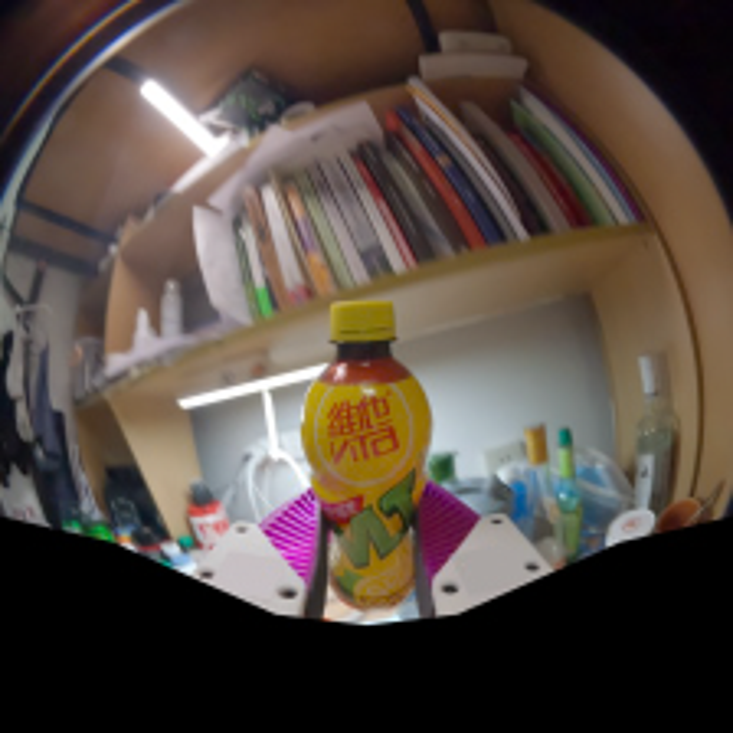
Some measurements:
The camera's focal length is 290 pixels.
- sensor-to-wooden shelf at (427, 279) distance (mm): 258
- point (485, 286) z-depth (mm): 305
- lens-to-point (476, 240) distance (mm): 273
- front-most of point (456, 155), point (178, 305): point (456, 155)
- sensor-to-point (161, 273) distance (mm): 609
